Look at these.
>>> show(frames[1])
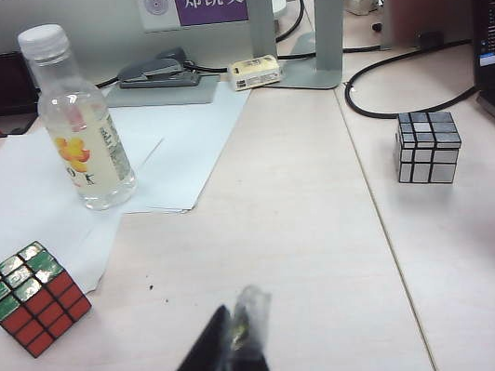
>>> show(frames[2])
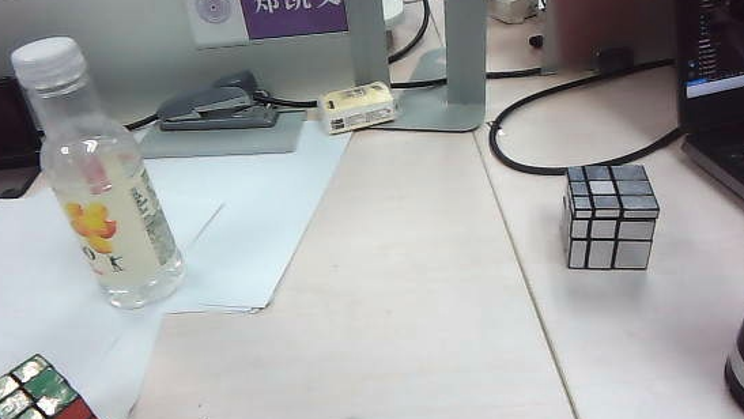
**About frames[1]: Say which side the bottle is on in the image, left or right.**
left

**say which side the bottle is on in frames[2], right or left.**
left

